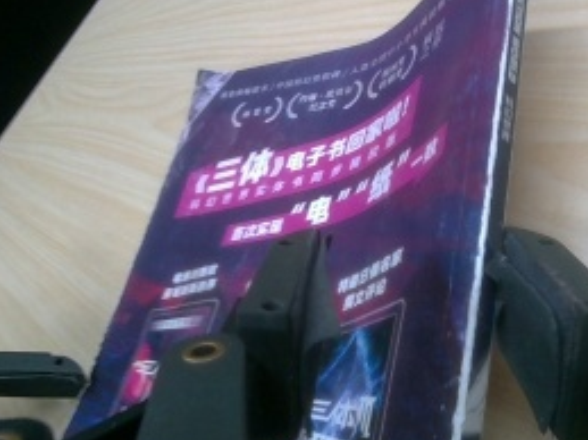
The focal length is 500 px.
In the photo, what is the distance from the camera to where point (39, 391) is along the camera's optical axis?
0.23m

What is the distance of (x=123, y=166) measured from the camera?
1.062 feet

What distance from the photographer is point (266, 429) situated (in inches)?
3.03

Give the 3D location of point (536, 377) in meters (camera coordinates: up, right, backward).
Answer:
(-0.025, 0.039, -0.074)

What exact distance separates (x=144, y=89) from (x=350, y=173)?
0.756 feet

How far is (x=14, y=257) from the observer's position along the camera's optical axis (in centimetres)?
36.4

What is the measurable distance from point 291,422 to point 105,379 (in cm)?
16.3

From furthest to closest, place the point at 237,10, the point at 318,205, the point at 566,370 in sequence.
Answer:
the point at 237,10, the point at 318,205, the point at 566,370

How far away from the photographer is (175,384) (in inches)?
2.53

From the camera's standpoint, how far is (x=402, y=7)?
8.77 inches

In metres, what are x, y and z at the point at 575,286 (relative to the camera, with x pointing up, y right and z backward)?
(-0.010, 0.043, -0.070)

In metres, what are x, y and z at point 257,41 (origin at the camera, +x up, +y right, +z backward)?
(0.103, -0.020, -0.293)

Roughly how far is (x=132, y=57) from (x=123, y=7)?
102 mm

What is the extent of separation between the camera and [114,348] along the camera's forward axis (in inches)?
8.72

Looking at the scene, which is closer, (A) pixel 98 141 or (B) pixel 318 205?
(B) pixel 318 205

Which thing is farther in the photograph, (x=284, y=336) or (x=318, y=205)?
(x=318, y=205)

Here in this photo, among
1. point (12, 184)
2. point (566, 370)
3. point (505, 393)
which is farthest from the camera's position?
point (12, 184)

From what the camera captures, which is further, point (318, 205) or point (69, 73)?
point (69, 73)

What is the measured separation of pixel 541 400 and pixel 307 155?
0.476 ft

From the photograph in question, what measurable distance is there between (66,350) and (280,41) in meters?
0.20

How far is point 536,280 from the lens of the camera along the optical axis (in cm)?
7.7

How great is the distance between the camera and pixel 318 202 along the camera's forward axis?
18.6cm

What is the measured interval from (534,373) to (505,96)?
0.06 m
